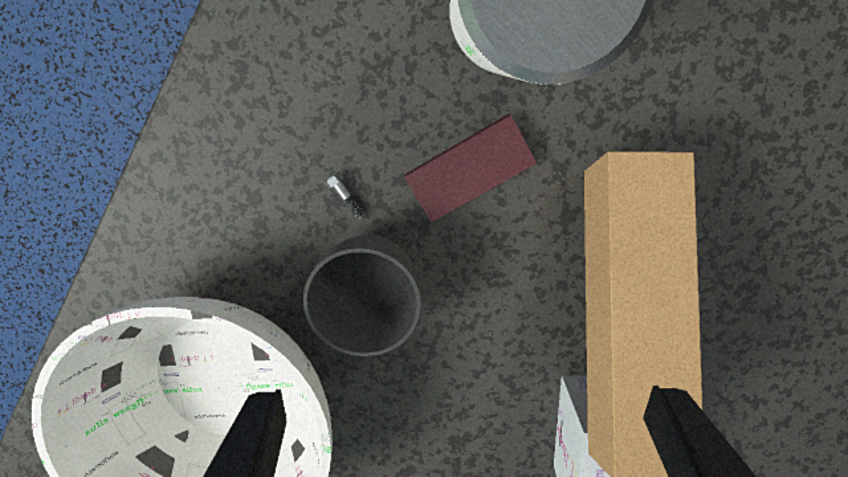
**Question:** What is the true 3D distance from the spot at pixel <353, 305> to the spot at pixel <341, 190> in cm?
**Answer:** Approx. 7.3cm.

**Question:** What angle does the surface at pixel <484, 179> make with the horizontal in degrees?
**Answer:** Approx. 0°.

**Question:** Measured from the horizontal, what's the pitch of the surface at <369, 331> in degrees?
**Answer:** Approx. 82°.

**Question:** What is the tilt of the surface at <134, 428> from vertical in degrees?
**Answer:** Approx. 33°.

